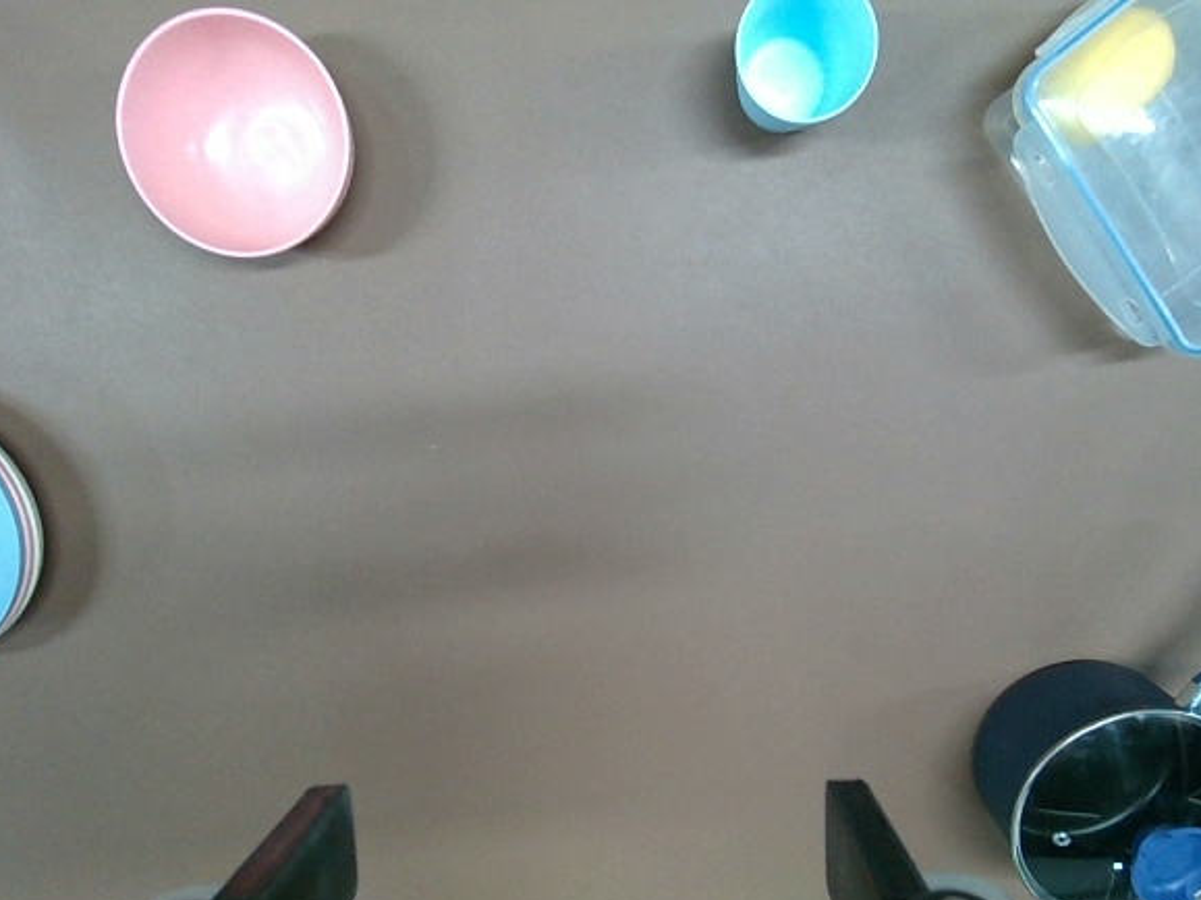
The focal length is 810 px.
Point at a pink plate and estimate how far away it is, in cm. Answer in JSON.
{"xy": [233, 129], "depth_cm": 50.2}
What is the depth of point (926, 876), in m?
0.655
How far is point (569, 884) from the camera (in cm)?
65.6
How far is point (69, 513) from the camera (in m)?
0.580
